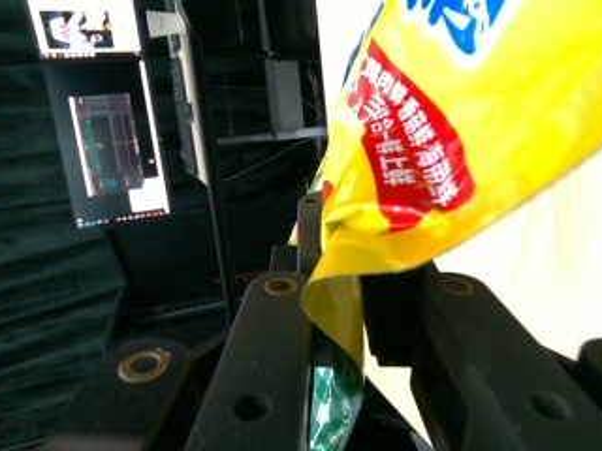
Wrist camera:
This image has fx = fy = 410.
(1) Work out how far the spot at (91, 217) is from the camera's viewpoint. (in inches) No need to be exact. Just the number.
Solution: 67
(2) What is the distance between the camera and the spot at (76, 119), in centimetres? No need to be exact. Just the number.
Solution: 161
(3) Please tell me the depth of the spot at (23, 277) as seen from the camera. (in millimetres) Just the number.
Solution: 2048
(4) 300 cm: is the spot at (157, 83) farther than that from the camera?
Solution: no
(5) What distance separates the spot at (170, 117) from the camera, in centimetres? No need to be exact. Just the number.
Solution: 176
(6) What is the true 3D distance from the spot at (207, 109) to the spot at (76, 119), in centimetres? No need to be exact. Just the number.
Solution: 71
